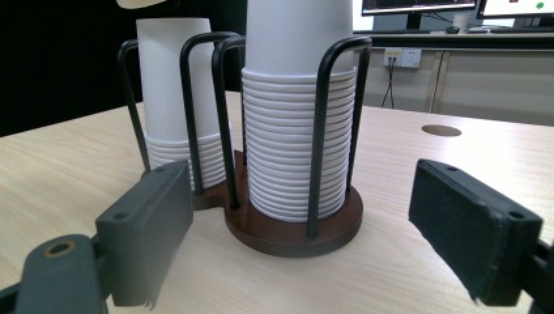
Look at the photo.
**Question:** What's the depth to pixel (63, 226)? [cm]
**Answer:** 21.7 centimeters

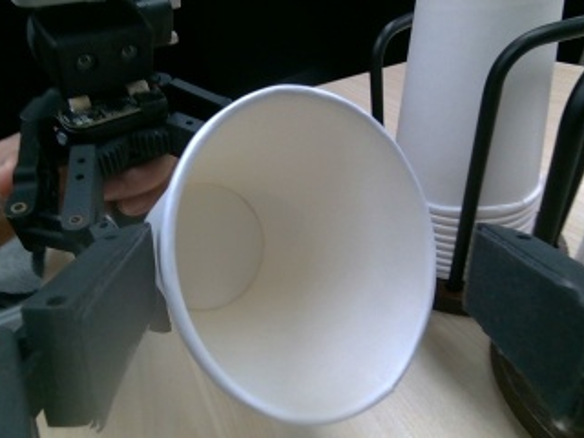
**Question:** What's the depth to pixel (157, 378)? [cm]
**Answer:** 19.3 centimeters

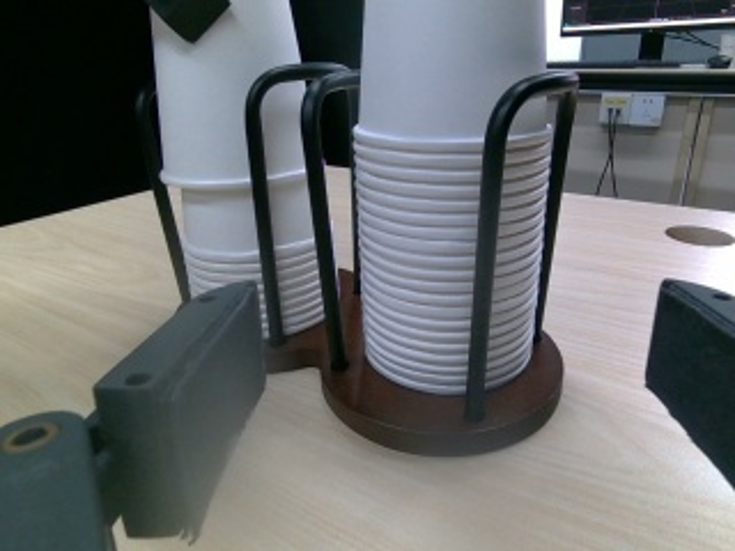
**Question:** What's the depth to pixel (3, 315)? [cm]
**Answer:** 31.4 centimeters

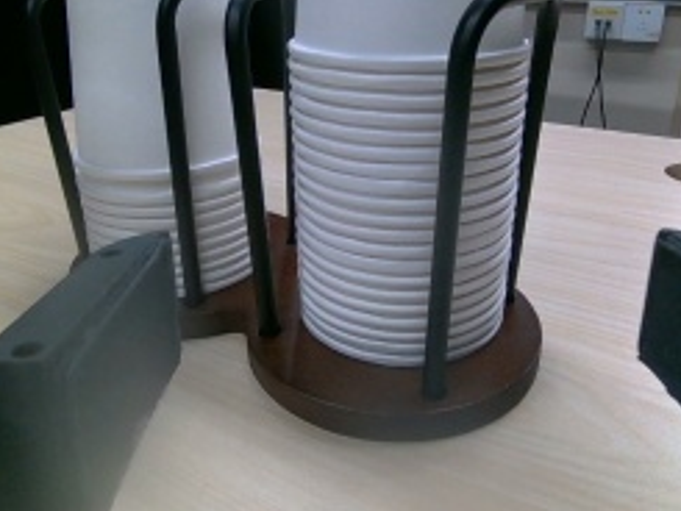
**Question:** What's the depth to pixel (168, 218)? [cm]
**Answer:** 22.4 centimeters

